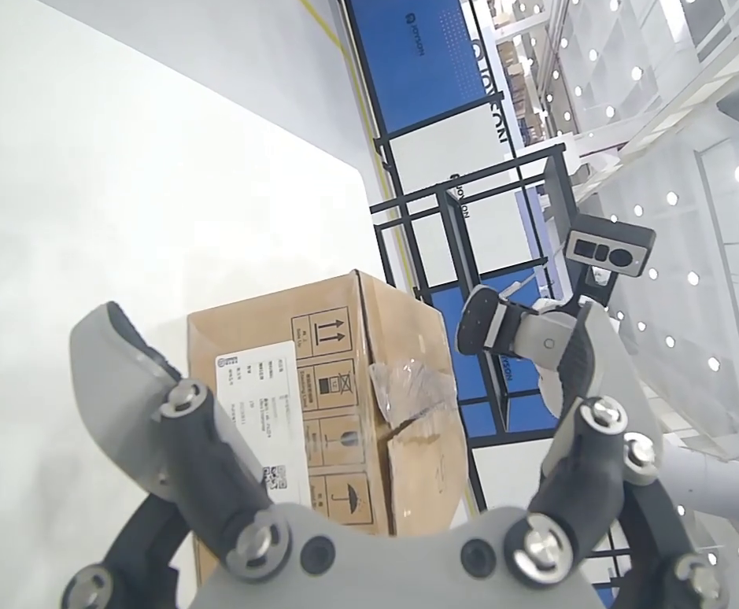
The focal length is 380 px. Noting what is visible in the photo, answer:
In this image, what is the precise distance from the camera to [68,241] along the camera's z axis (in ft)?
0.829

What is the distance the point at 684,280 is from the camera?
15.346ft

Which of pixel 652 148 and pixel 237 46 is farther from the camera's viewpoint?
pixel 652 148

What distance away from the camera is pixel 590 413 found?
7.7 centimetres

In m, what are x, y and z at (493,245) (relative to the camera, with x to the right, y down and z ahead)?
(1.039, -0.496, 3.069)

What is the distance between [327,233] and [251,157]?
0.186 metres

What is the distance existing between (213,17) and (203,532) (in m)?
2.055

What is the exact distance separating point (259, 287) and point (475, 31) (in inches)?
134.31

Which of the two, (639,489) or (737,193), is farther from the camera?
(737,193)

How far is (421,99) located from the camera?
3082 mm

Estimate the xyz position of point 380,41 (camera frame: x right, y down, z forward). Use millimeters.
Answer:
(88, -2289, 3138)

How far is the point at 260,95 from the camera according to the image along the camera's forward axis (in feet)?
5.855

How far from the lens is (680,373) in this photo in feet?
16.152

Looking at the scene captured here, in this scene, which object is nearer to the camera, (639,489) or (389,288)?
(639,489)

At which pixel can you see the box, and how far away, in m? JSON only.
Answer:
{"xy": [310, 404], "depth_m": 0.274}

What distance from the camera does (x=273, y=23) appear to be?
2.058 metres

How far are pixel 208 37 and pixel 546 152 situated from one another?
1.438 metres

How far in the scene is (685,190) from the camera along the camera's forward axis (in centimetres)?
449.0
